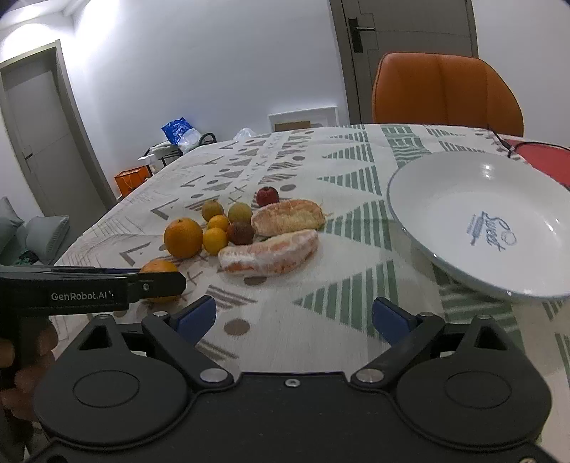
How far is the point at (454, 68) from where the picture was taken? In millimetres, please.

558mm

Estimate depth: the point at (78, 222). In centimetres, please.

203.1cm

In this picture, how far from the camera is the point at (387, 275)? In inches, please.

7.3in

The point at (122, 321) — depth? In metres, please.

0.192m

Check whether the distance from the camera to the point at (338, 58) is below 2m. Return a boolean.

true

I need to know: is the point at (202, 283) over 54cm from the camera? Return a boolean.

false

